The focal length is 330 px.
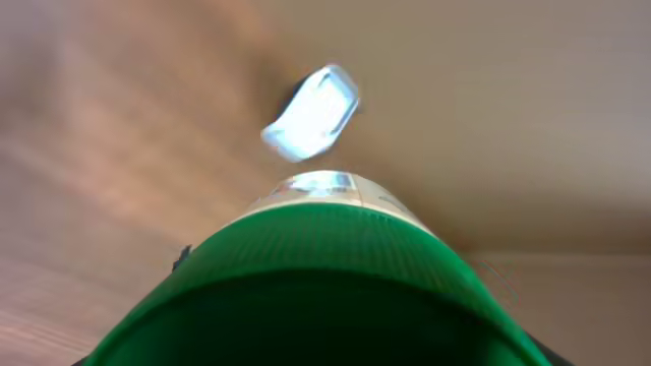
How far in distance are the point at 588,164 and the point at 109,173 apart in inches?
30.40

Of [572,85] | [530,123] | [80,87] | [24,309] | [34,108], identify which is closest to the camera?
[24,309]

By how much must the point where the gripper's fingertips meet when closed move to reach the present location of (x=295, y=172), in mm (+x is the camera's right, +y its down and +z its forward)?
(-53, -54, 477)

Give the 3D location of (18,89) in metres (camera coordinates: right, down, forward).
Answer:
(-0.313, -0.096, 0.333)

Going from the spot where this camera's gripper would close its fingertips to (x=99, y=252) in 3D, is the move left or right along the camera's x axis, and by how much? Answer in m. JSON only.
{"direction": "left", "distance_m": 0.249}

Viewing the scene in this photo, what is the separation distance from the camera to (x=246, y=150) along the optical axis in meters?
0.512

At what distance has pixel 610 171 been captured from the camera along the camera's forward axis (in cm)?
60.4

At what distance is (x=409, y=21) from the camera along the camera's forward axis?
0.483 m

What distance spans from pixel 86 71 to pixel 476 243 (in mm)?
1022

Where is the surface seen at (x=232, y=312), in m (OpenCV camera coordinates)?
(-0.018, 0.025, 0.063)

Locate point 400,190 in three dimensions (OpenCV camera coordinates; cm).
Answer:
(17.7, 1.6, 79.4)

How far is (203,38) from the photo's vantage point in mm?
488

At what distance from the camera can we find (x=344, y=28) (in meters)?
0.528

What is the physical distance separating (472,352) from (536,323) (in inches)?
39.80

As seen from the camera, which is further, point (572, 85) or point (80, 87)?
point (572, 85)

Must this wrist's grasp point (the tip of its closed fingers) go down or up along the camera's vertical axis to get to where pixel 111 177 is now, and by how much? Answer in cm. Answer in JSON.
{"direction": "up", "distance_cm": 4.1}

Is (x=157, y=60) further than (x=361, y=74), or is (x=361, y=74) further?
(x=361, y=74)

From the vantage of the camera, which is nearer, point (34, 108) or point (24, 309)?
point (24, 309)

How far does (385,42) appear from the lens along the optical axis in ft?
1.724

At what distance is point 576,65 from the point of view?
0.457m

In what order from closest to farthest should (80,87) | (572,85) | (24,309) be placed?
(24,309), (80,87), (572,85)

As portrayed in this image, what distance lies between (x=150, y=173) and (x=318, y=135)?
0.251 meters

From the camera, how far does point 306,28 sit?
550 millimetres

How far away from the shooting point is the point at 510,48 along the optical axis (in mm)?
467

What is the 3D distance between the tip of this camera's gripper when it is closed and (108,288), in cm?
36.6

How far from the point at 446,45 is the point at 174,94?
40.0 cm

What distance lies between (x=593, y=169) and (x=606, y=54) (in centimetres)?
26.4
